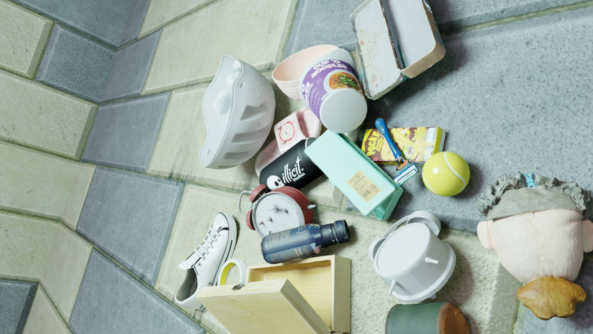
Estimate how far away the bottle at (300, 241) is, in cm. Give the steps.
Edges: (261, 253), (349, 229)
Physical size across the view: about 16.3 cm
Size in the image = sqrt((349 - 261)^2 + (253 - 229)^2) = 91 px
Focal length: about 430 px
Depth = focal length * physical size / size in the image = 430 * 16.3 / 91 = 77.0 cm
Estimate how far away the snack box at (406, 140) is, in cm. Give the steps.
Edges: (360, 148), (443, 145)
Physical size across the view: about 14.0 cm
Size in the image = sqrt((443 - 360)^2 + (148 - 145)^2) = 83 px
Depth = focal length * physical size / size in the image = 430 * 14.0 / 83 = 72.5 cm
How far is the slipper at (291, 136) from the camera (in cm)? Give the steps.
Edges: (254, 167), (320, 122)
Physical size across the view: about 17.5 cm
Size in the image = sqrt((320 - 254)^2 + (167 - 122)^2) = 80 px
Depth = focal length * physical size / size in the image = 430 * 17.5 / 80 = 94.1 cm
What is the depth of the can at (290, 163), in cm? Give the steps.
Edges: (259, 178), (316, 138)
Physical size across the view: about 14.2 cm
Size in the image = sqrt((316 - 259)^2 + (178 - 138)^2) = 70 px
Depth = focal length * physical size / size in the image = 430 * 14.2 / 70 = 87.2 cm
